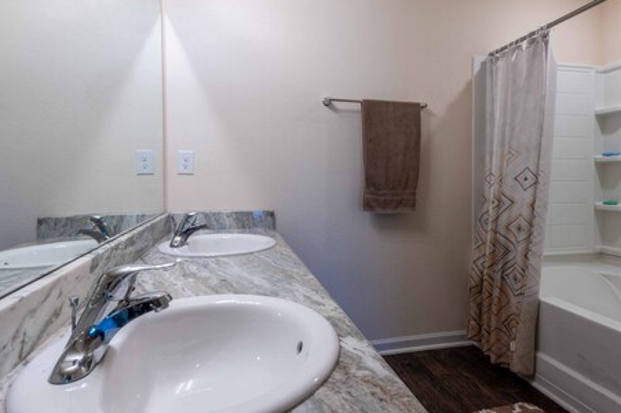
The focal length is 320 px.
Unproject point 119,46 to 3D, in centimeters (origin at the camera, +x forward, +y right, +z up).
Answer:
(106, -64, 55)

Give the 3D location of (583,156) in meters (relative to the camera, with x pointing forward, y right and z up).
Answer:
(1.95, 1.79, 0.34)

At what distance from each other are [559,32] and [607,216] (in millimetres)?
1246

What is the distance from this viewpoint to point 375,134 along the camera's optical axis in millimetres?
1641

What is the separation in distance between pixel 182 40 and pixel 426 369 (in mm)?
2097

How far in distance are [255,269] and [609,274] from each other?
212 cm

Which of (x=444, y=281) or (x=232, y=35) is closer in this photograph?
(x=232, y=35)

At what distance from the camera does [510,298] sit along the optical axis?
1.62 metres

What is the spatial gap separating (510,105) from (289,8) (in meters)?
1.28

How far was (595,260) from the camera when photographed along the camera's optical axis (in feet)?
6.59

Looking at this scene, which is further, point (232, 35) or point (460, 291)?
point (460, 291)

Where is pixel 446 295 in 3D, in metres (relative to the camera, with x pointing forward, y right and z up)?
(1.90, 0.82, -0.52)

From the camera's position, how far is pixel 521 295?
156 cm

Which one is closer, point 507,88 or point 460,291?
point 507,88

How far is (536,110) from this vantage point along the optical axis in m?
1.49

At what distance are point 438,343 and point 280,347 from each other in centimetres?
160

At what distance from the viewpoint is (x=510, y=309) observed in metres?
1.62

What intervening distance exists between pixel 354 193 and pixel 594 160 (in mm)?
1625

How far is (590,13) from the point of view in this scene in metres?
1.90

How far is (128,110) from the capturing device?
1.14 meters

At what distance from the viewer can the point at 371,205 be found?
5.51 feet
